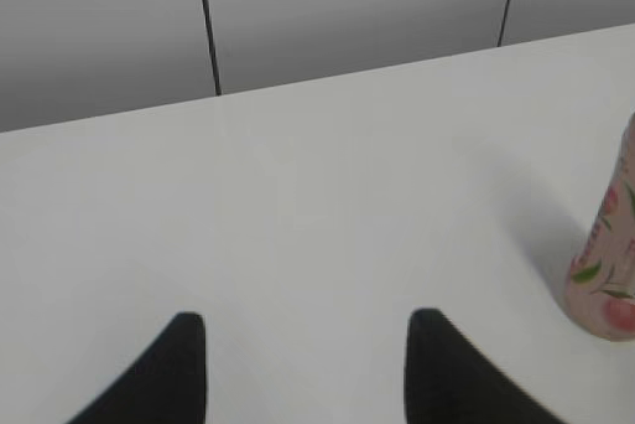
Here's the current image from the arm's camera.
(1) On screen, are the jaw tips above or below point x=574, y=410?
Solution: above
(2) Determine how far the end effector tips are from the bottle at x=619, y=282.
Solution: ~34.5 cm
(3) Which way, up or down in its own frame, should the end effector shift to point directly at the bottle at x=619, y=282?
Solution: down
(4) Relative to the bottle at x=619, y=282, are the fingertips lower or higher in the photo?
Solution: lower
